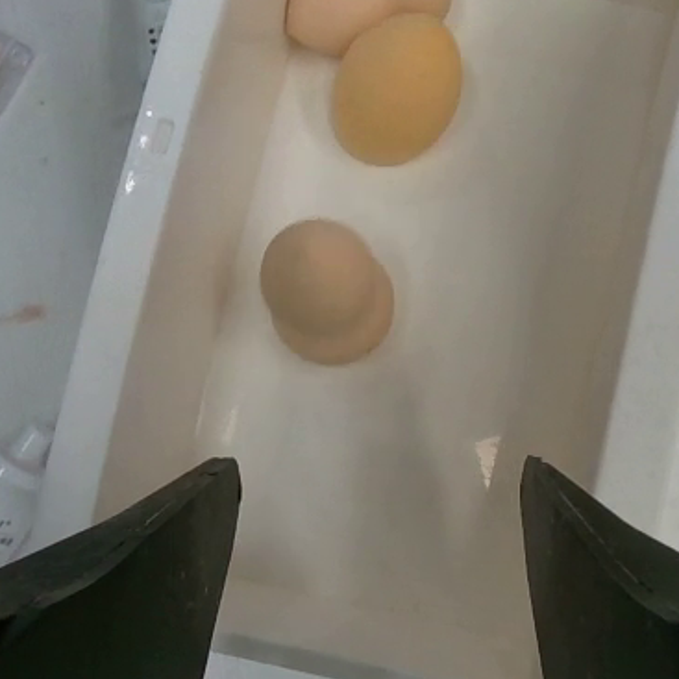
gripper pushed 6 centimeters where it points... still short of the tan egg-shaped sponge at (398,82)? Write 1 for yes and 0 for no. 1
